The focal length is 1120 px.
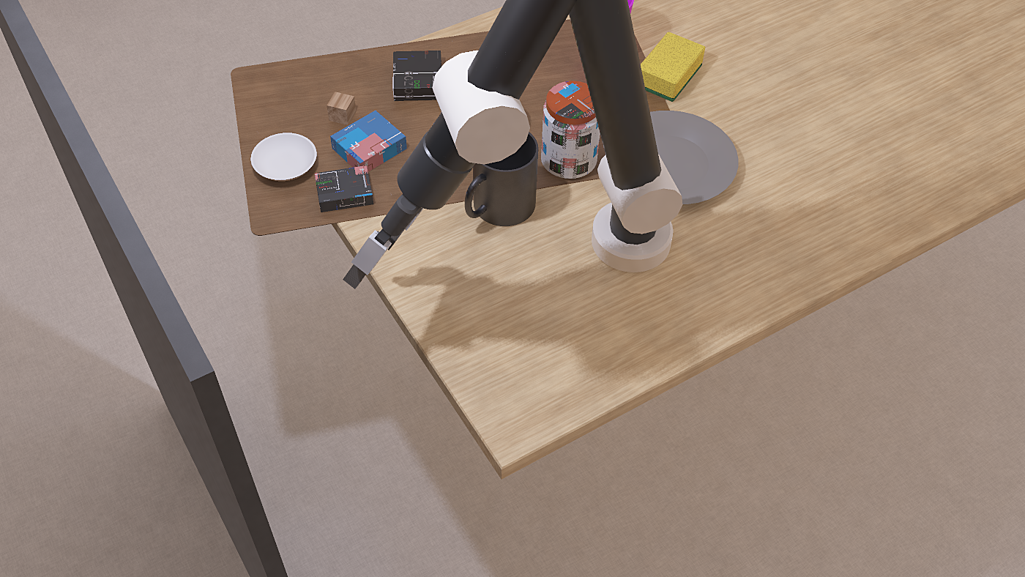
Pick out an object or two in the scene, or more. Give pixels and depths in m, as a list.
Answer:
- jar (569,131): 1.525 m

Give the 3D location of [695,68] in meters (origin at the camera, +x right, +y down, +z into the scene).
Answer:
(0.284, -0.341, 1.735)

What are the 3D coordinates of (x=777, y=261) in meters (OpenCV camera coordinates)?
(0.361, -0.037, 1.523)

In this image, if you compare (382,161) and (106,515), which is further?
(106,515)

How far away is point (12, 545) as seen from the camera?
6.409 feet

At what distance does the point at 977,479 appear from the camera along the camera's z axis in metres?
2.062

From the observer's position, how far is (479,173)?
1492mm

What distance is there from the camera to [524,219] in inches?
61.18

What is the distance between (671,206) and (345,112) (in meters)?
0.522

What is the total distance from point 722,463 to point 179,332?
4.512 ft

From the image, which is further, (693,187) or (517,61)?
(693,187)

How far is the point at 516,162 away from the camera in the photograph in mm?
1567

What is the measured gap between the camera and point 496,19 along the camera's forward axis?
1.149 m

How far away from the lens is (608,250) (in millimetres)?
1488

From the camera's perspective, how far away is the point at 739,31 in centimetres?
181.3

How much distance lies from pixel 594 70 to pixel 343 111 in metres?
0.537

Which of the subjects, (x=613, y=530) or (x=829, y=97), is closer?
(x=829, y=97)

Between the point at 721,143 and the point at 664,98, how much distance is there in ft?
0.427
